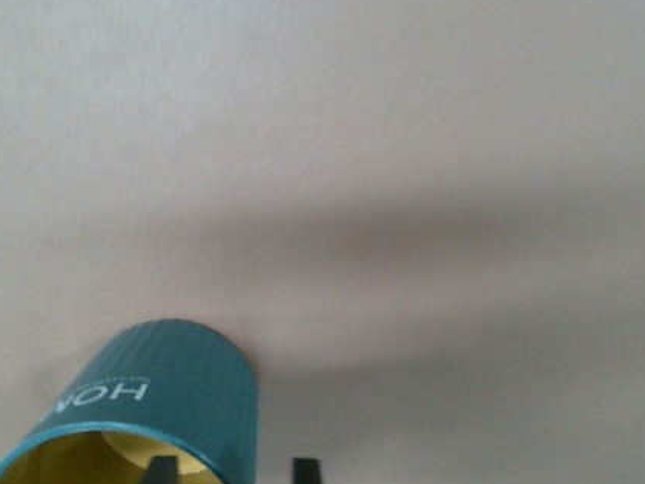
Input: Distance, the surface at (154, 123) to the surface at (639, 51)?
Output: 18.7 cm or so.
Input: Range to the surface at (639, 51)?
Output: Close to 23.7 cm.
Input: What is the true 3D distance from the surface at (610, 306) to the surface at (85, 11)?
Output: Just about 24.1 cm.
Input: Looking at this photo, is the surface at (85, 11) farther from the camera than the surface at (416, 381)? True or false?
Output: False.
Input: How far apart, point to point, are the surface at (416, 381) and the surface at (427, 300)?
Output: Around 3.7 cm, point to point.
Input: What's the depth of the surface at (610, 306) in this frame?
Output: Maybe 25.7 cm.
